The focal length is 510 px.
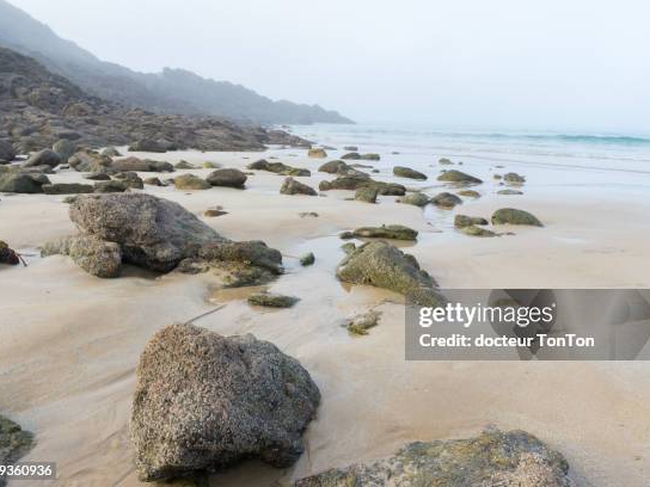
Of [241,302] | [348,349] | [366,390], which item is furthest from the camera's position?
[241,302]

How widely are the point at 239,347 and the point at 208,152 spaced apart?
69.7ft

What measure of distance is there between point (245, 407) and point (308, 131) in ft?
193

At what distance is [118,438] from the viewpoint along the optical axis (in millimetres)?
2575

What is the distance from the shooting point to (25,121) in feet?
79.8

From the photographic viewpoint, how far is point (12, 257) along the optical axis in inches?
206

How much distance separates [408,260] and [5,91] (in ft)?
106

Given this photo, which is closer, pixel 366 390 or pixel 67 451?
pixel 67 451

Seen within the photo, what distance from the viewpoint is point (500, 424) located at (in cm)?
269

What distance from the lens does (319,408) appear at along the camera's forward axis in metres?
2.84

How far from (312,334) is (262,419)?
1562 mm

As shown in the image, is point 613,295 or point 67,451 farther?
point 613,295

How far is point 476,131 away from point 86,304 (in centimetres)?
5864

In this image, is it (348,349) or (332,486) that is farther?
(348,349)

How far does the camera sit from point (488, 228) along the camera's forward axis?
7945mm

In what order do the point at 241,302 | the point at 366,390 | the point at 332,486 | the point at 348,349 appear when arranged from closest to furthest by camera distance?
1. the point at 332,486
2. the point at 366,390
3. the point at 348,349
4. the point at 241,302

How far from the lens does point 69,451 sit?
2489 mm

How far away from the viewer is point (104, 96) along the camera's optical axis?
5336cm

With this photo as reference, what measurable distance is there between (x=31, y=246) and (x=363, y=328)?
13.8ft

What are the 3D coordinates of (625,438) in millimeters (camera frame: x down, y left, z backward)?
(998, -1535, -2549)

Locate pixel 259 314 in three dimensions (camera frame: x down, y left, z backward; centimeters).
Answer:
(59, 54, -422)

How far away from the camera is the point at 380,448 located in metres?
2.52

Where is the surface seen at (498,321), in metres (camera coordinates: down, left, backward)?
(0.64, -1.42, -4.11)
